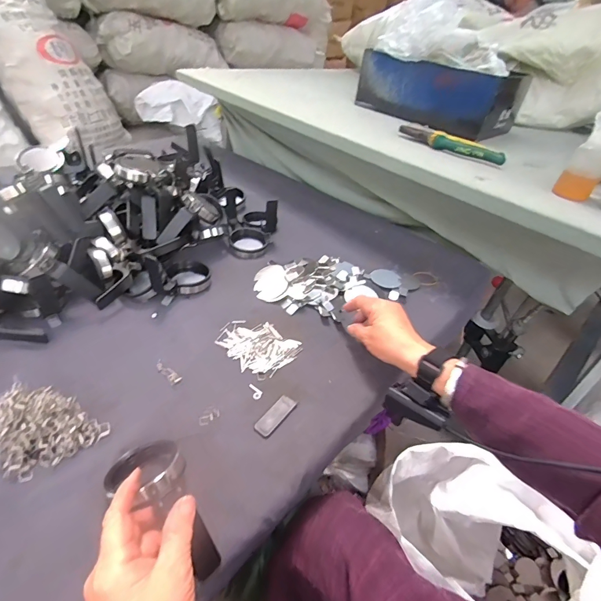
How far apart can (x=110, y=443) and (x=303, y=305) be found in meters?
0.314

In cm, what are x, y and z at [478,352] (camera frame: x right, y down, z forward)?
(49.2, 14.3, 102.0)

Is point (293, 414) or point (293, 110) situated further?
point (293, 110)

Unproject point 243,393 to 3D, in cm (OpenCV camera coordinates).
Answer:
(-7.0, 11.5, 45.6)

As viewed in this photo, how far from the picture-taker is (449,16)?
72.0cm

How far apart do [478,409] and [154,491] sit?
12.67 inches

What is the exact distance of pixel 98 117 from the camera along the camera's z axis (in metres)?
1.944

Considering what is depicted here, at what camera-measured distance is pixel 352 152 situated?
700mm

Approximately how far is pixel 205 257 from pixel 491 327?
0.768 m

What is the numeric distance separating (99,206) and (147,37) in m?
2.304

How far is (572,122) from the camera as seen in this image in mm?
899

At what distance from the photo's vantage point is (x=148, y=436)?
1.308ft

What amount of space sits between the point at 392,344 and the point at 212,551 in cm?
27.6

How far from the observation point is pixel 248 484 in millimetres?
375

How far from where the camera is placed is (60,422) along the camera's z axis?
0.377m

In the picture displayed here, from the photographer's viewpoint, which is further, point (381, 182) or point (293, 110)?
point (293, 110)

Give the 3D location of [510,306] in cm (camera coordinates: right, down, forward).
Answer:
(58.4, 1.5, 102.8)

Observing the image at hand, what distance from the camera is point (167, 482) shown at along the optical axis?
34.4cm

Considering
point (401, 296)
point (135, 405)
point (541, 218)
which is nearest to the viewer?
point (135, 405)

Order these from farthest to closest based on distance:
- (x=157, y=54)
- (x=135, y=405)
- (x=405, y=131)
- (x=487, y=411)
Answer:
1. (x=157, y=54)
2. (x=405, y=131)
3. (x=135, y=405)
4. (x=487, y=411)

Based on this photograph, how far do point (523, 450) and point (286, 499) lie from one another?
23.4 centimetres

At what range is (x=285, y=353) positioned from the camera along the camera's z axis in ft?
1.661
